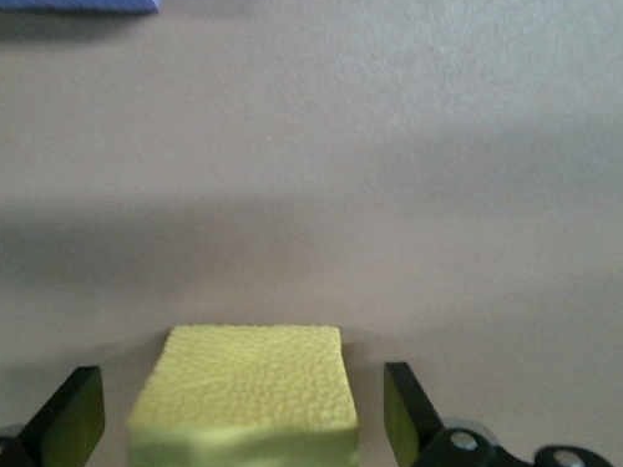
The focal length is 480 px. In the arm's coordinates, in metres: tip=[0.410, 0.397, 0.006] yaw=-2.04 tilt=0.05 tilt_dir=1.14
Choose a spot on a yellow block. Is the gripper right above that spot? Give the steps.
Yellow block: at (246, 405)
Where the gripper would land: (245, 370)
Error right in the image: about 0.005 m
Error up in the image: about 0.010 m, after correcting for the viewing angle (in raw pixels, the point is below the landing spot)
Image right, in the arm's axes = (cos(yaw), sin(yaw)) = (cos(-2.04), sin(-2.04)) = (-0.452, -0.892)
Image up, in the arm's axes = (-sin(yaw), cos(yaw)) = (0.892, -0.452)
Move = error right * image right + error up * image up = 0.005 * (-0.452, -0.892) + 0.010 * (0.892, -0.452) = (0.007, -0.009) m
New position = tip + move = (0.410, 0.397) + (0.007, -0.009) = (0.417, 0.388) m
Distance to move = sqrt(0.007^2 + (-0.009)^2) = 0.011 m
Lined up (within 0.02 m)? 0.011 < 0.02, so yes
